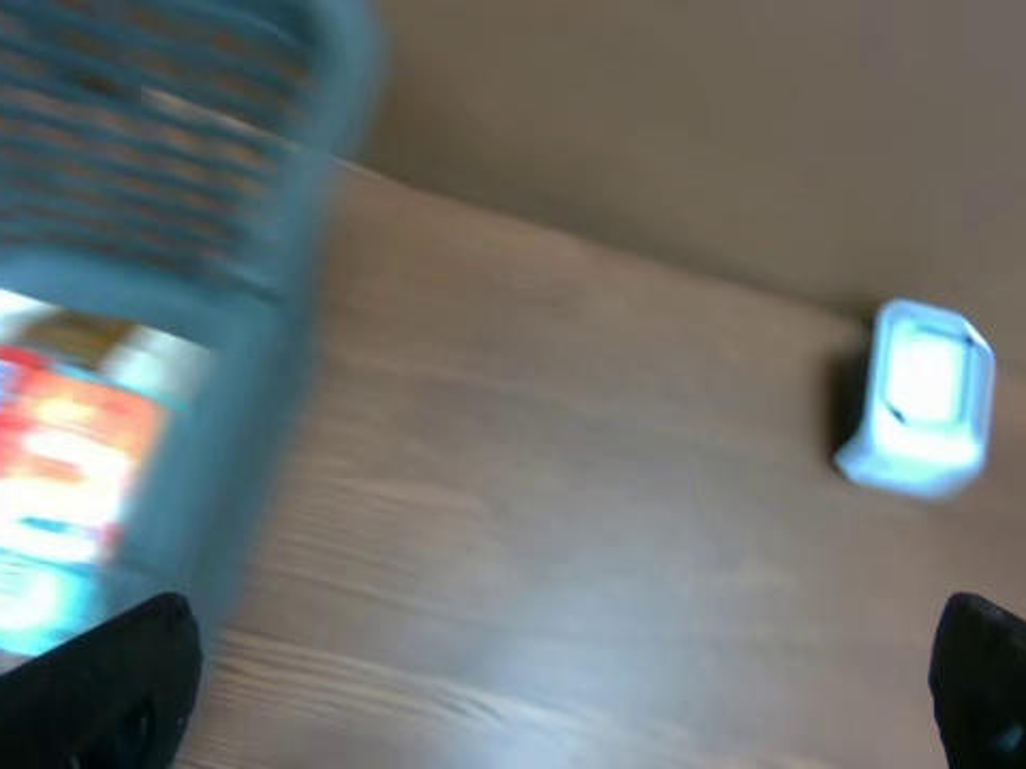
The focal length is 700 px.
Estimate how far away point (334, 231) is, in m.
0.573
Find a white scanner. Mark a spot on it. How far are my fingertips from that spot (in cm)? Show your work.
Where the fingertips would meet: pixel (546, 632), depth ≈ 9.5 cm
White scanner: pixel (920, 396), depth ≈ 52.3 cm
Ahead = object depth - fingertip depth = 52.3 - 9.5 = 42.8 cm
Right of the fingertips ≈ 27.8 cm
Down from the fingertips ≈ -2.6 cm
Straight-line distance = √(ahead² + right² + down²) = √(42.8² + 27.8² + (-2.6)²) = 51.1 cm
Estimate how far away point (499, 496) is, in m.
0.500
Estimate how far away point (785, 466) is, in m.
0.560
